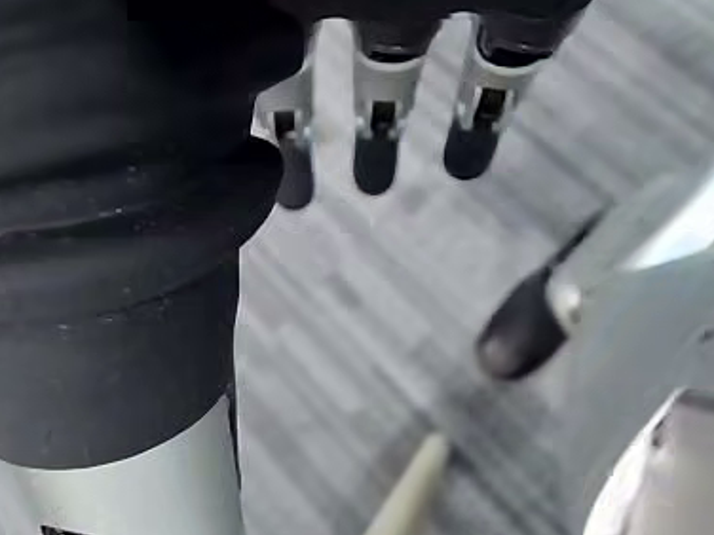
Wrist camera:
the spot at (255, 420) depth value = 70.5 centimeters
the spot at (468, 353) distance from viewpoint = 61.7 centimeters
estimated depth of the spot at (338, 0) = 6.6 centimeters
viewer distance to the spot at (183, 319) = 6.8 centimeters
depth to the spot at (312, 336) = 68.2 centimeters
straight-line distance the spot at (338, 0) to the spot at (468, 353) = 57.7 centimeters
